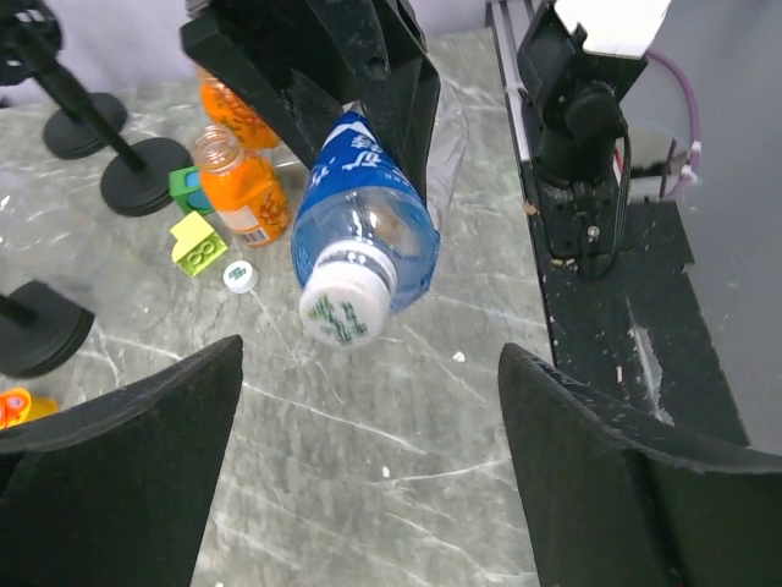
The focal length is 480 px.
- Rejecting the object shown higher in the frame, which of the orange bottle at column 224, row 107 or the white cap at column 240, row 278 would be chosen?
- The white cap
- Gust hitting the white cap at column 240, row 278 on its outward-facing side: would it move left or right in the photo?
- Right
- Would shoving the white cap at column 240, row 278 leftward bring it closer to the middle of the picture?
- No
